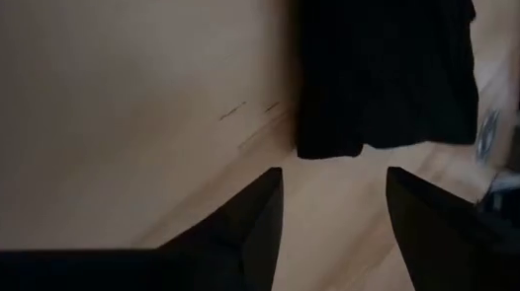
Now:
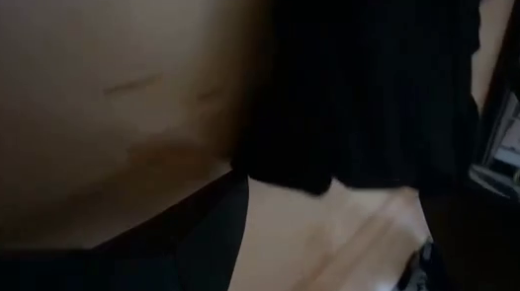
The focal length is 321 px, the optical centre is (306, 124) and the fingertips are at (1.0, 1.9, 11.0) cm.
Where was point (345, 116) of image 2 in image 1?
[358, 101]
